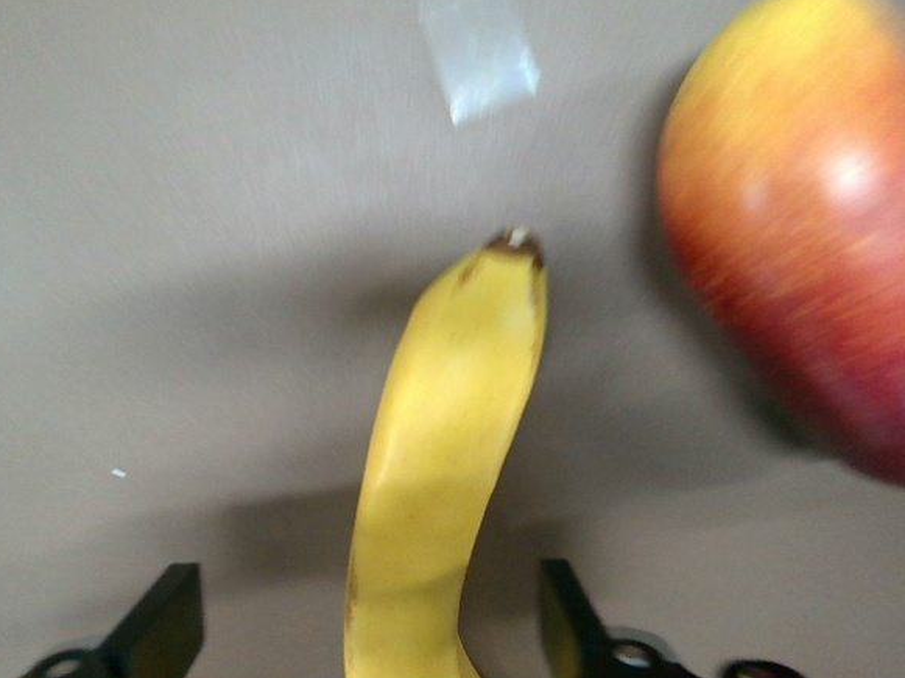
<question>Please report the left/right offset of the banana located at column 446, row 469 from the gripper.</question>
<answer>1.9 centimeters to the right</answer>
